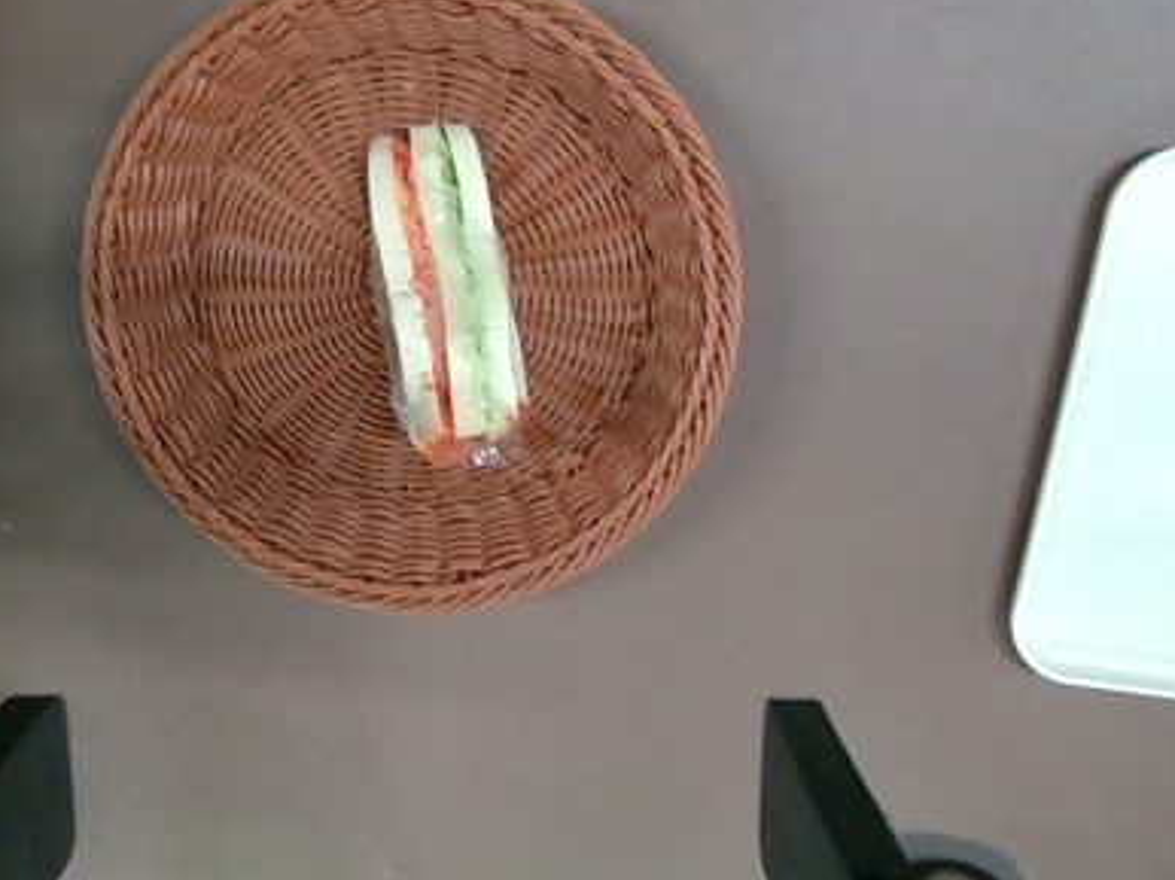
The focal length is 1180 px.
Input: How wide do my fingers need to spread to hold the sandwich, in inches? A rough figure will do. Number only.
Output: 2
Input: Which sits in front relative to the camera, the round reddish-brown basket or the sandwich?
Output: sandwich
